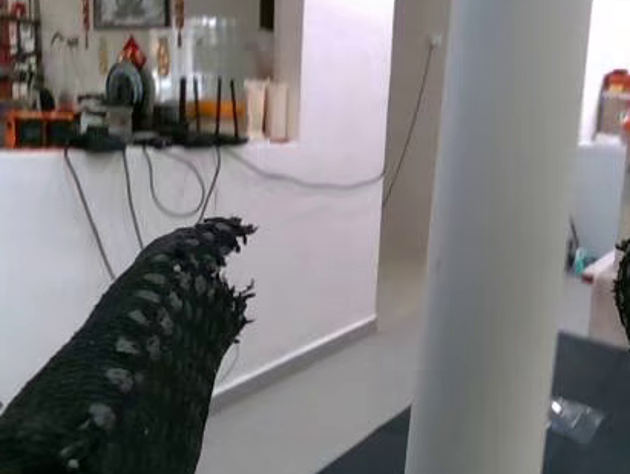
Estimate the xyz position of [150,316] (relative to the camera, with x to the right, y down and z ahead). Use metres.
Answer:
(-0.019, 0.009, 0.076)

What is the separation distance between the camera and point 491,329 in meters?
0.098

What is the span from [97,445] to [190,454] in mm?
18

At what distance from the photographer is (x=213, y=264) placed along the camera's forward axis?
0.088 m

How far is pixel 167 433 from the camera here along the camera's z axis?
0.073m

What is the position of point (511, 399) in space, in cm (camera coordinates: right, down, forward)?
(3.2, 2.6, 9.9)

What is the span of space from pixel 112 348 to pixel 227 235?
3.0 cm

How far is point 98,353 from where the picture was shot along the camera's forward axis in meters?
0.069

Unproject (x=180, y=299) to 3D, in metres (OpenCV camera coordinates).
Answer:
(-0.017, 0.008, 0.082)

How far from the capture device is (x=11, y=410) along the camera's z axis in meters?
0.066

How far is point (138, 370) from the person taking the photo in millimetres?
69

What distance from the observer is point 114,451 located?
0.064 meters

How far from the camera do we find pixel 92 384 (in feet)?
0.216

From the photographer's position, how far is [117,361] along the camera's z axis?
68 millimetres
